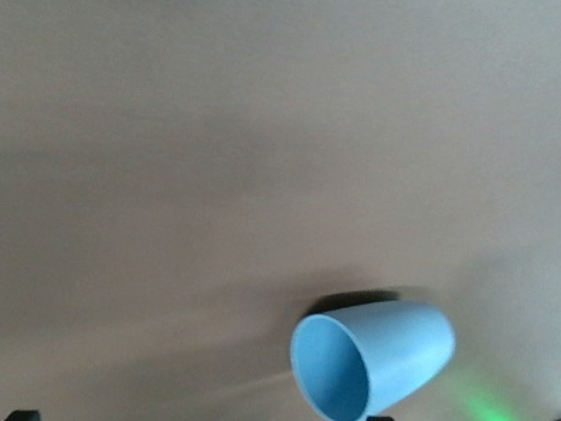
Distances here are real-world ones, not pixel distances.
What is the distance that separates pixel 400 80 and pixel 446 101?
4.6cm

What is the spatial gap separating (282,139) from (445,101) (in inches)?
4.52

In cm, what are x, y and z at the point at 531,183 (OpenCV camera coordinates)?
(19.8, -2.1, 45.1)

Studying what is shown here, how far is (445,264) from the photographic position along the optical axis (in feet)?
1.482

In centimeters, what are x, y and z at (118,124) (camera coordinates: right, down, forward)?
(-7.2, -3.8, 24.0)

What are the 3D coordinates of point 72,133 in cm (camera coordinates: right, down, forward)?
(-8.9, -3.3, 23.1)

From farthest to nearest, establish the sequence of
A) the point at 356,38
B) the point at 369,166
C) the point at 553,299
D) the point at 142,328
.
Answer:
the point at 553,299
the point at 369,166
the point at 142,328
the point at 356,38

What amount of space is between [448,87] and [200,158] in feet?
0.529

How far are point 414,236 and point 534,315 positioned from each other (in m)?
0.282

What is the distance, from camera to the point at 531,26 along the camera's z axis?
34.7 cm

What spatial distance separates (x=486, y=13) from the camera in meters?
0.322

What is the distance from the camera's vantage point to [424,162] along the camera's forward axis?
366 mm

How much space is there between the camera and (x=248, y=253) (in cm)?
32.6

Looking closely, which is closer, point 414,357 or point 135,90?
point 135,90

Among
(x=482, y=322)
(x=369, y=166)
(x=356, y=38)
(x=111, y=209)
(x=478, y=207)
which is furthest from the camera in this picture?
(x=482, y=322)

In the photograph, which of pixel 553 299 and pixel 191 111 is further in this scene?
pixel 553 299

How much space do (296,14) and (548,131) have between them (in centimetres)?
25.3

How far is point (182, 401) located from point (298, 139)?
20.1cm

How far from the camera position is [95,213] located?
257mm

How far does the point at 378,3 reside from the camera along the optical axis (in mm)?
279

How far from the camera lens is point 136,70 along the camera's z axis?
0.231 m

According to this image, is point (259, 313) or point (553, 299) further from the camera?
point (553, 299)

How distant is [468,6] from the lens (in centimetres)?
31.2
